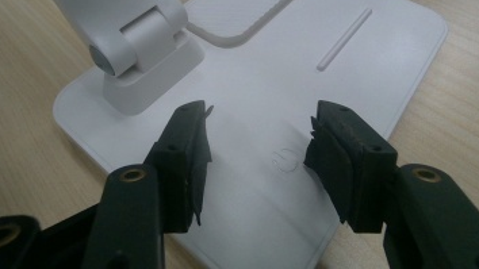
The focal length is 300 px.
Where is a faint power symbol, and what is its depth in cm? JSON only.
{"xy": [287, 160], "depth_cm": 11.0}
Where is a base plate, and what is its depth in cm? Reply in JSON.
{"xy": [268, 226], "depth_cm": 9.7}
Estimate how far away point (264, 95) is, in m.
0.127
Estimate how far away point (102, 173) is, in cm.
12.4
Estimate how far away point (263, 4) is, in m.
0.157
